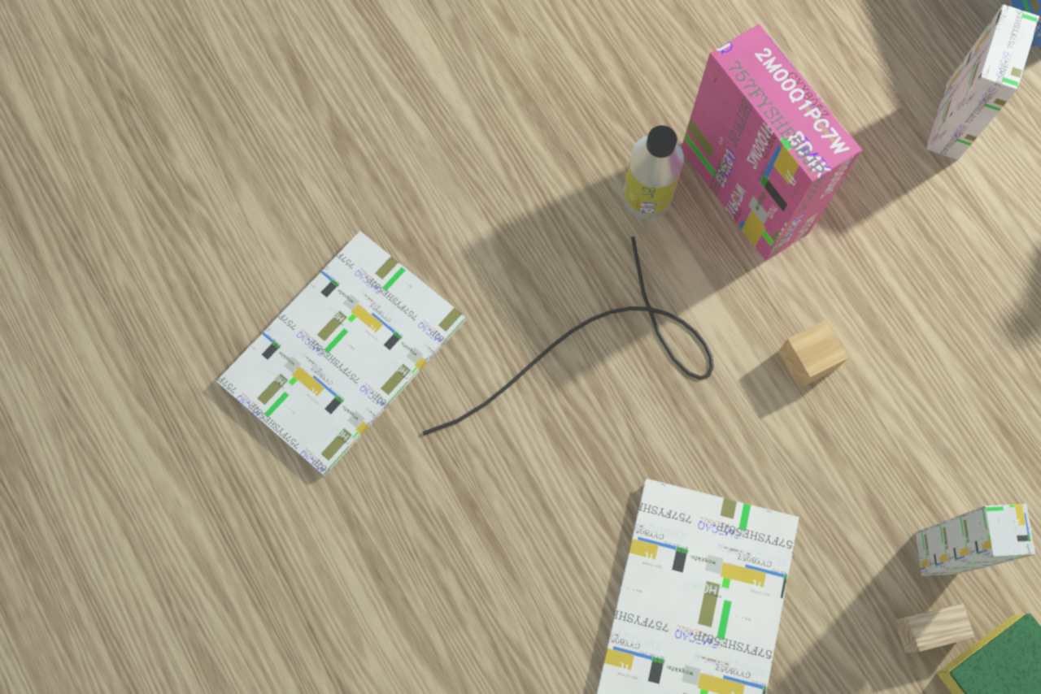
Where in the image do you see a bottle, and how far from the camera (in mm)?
[653,173], 1161 mm

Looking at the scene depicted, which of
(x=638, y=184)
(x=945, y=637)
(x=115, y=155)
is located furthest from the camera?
(x=115, y=155)

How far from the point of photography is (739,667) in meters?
1.110

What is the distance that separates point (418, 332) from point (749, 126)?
1.320 feet

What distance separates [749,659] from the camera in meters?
1.112

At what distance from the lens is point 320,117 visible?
1.298 meters

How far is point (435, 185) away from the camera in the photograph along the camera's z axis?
1.273 meters

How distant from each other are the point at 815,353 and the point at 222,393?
0.624 m

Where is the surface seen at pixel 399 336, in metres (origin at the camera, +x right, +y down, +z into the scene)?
(-0.129, -0.011, 1.209)

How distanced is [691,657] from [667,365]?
30.3cm

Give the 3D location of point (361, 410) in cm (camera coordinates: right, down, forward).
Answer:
(-16.7, 6.7, 118.6)

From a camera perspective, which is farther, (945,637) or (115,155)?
(115,155)

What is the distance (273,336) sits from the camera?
120.9cm

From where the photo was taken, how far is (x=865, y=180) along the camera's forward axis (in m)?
1.276

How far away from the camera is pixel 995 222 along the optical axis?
1.261 meters

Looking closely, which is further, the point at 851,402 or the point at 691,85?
the point at 691,85

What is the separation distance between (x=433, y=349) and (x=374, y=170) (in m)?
0.228

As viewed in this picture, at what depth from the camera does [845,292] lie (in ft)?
4.060
